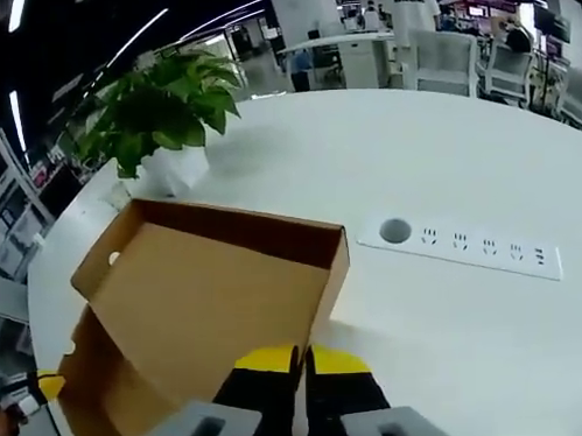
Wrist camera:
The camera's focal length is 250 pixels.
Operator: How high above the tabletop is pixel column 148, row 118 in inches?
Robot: 7.7 inches
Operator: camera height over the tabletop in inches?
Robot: 9.7 inches
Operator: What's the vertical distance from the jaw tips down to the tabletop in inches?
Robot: 4.6 inches
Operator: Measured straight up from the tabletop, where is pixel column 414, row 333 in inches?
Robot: 0.0 inches
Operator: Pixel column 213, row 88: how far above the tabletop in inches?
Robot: 7.3 inches
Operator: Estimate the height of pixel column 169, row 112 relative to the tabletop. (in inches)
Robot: 7.2 inches
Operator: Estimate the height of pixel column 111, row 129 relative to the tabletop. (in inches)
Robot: 8.6 inches
